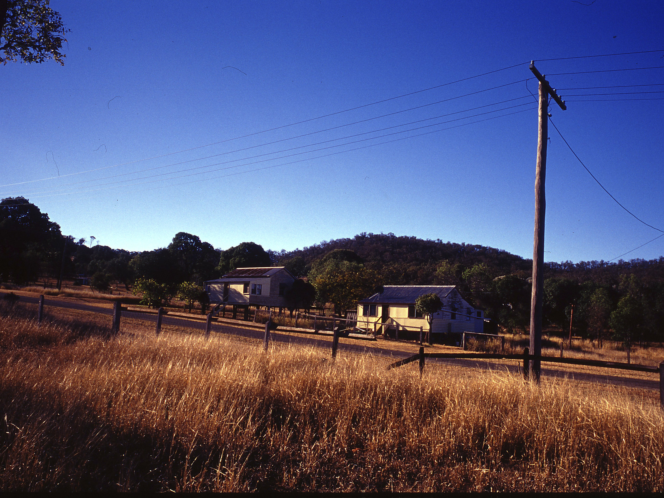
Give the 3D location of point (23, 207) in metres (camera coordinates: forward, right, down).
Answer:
(28.36, -20.89, -2.81)

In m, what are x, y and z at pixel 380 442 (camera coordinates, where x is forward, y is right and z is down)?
(4.66, 0.56, 2.23)

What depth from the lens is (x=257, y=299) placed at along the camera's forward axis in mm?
40934

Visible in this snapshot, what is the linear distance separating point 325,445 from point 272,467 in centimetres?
71

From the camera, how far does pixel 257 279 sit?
136ft

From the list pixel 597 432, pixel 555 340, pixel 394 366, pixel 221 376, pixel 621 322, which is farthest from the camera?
pixel 555 340

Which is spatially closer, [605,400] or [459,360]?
[605,400]

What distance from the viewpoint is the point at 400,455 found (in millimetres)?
4496

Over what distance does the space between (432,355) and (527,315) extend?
42.6 m

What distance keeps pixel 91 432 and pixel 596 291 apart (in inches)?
1643

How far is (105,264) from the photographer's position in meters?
65.0

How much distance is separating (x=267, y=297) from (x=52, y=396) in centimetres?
3638

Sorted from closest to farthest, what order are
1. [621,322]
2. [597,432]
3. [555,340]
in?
[597,432] < [621,322] < [555,340]

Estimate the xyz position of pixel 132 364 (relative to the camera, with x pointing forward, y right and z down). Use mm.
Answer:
(6621, -3185, 1854)

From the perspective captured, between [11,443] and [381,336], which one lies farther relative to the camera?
[381,336]

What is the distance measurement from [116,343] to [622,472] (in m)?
9.58

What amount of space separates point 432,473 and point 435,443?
0.52 meters

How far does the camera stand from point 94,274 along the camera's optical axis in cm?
5501

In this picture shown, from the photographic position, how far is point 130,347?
891 centimetres

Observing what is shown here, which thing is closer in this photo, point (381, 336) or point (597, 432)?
point (597, 432)

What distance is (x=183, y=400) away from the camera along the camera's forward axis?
4.96 m

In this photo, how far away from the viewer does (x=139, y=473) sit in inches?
143

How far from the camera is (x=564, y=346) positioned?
30633mm
